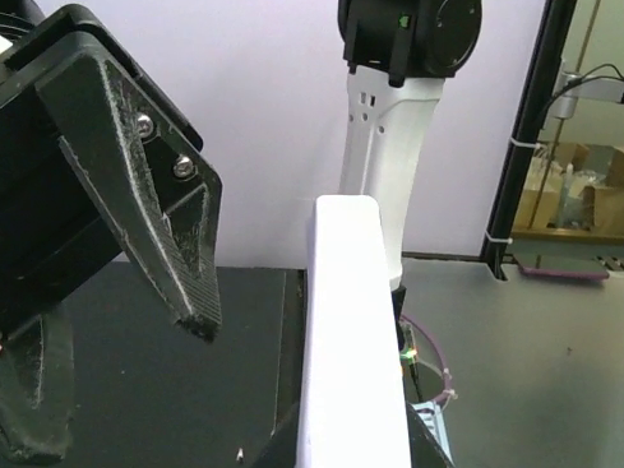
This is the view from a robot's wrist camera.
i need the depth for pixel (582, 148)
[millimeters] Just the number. 2783
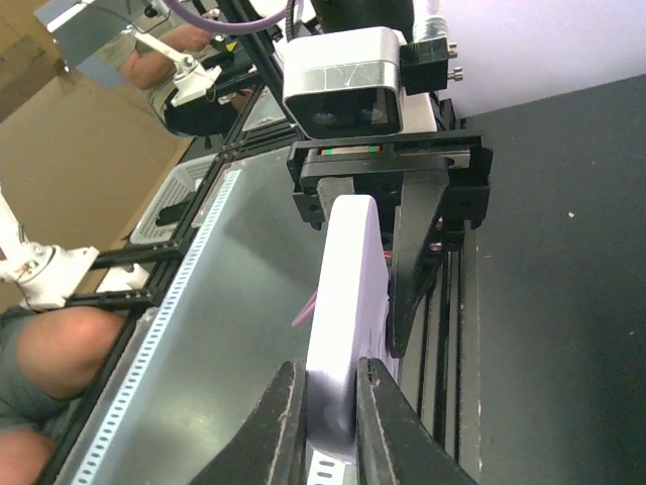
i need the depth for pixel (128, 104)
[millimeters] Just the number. 3277
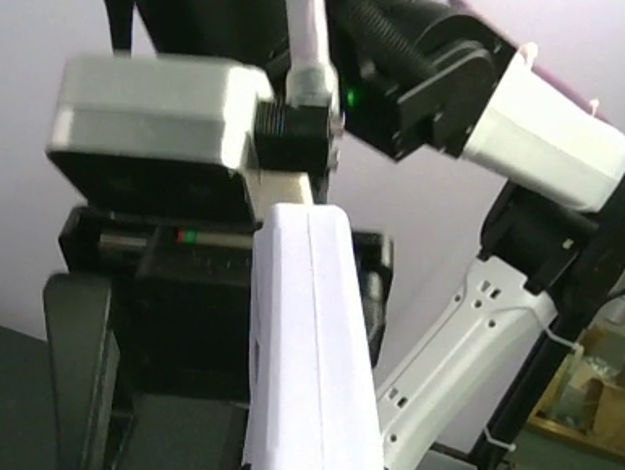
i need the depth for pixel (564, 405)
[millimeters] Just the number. 2923
